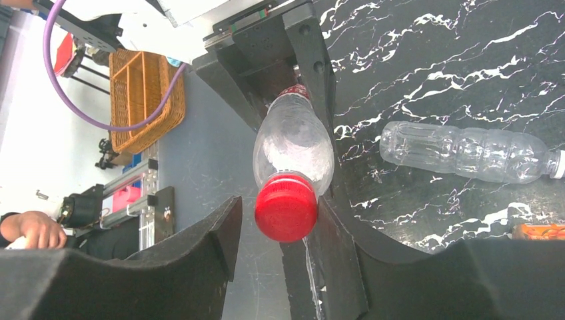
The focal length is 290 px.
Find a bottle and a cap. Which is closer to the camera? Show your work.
Bottle: pixel (495, 156), depth ≈ 32.5 cm
Cap: pixel (285, 205), depth ≈ 14.3 cm
Comparison: 14.3 < 32.5
Closer to the camera: cap
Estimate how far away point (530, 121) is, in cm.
35.9
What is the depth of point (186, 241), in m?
0.086
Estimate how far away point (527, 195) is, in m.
0.345
